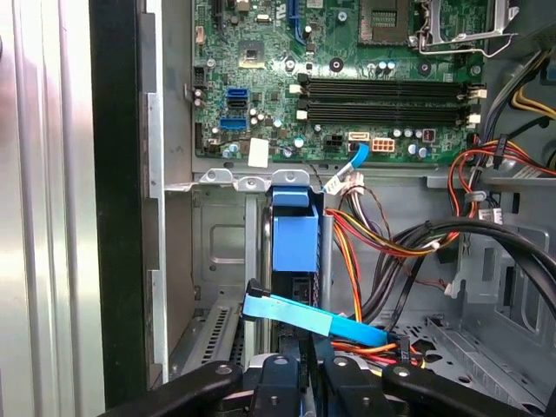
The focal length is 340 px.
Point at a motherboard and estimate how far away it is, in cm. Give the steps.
Position in the image: (319, 78)
Edge pixels: (193, 78), (480, 82)
Apparent size = √((480 - 193)² + (82 - 78)²) = 287 px
True size ≈ 24.8 cm
Depth = focal length · true size / apparent size = 340 · 24.8 / 287 = 29.4 cm
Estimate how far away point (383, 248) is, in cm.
25.8
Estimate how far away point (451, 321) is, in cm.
33.1
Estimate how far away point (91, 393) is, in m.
0.347
